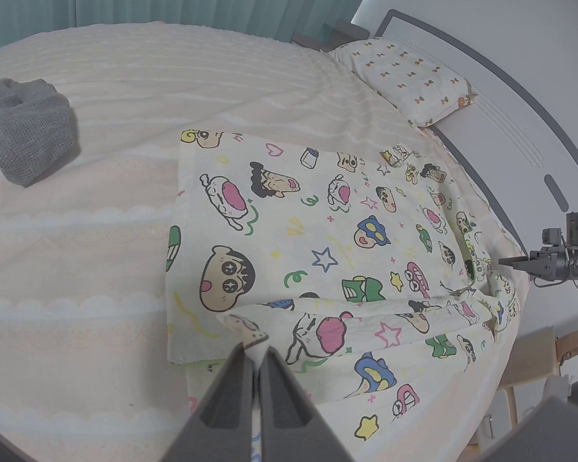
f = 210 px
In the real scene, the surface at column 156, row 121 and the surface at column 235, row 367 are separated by 27.9 centimeters, point to point.
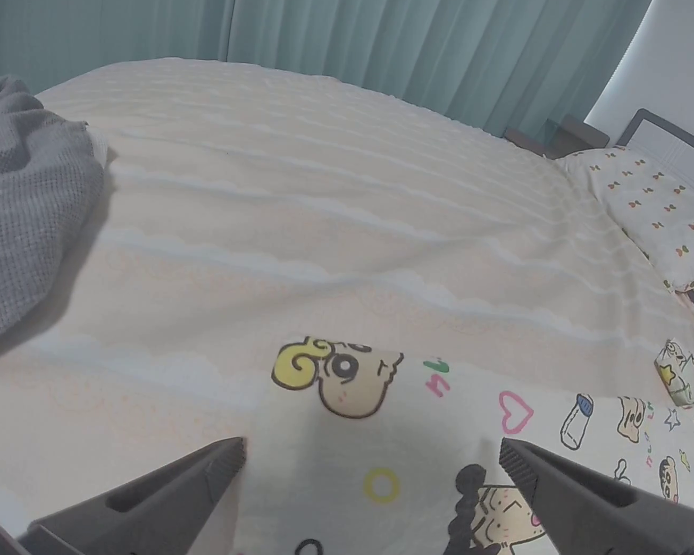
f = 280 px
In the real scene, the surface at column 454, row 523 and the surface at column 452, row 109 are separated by 140.9 centimeters, point to point.
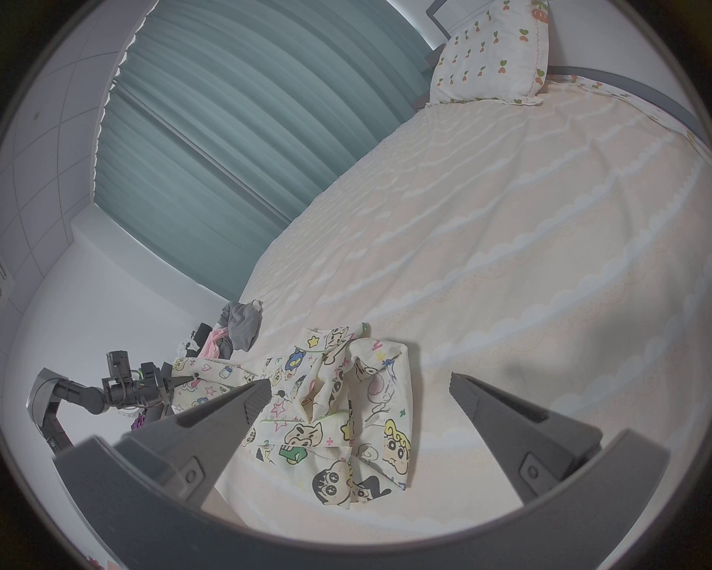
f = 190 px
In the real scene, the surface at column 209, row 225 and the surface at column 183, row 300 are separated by 109.9 centimeters, point to point.
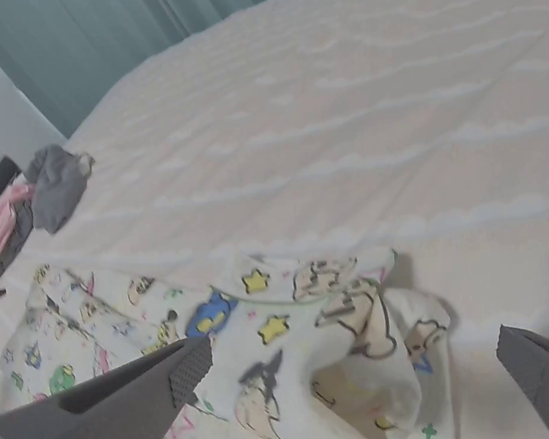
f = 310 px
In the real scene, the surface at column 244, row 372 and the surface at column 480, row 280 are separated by 15.2 centimeters, point to point.
